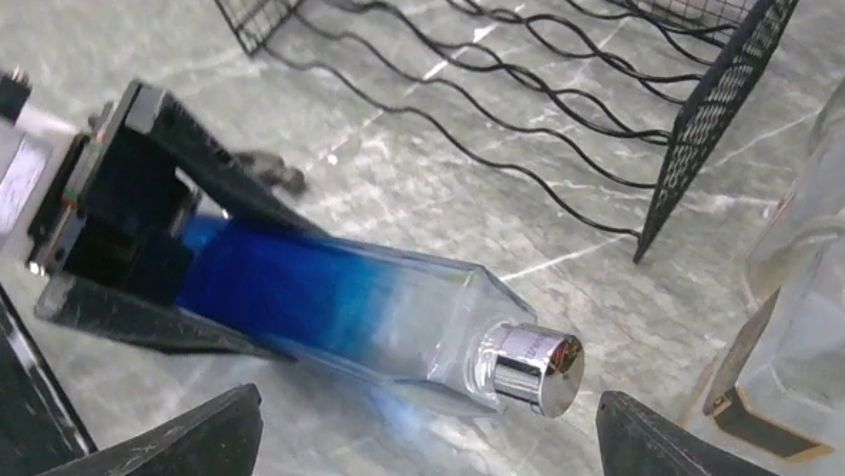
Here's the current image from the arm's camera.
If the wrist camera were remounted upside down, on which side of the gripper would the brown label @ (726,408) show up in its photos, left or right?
Left.

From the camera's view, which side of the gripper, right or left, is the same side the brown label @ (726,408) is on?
Right.

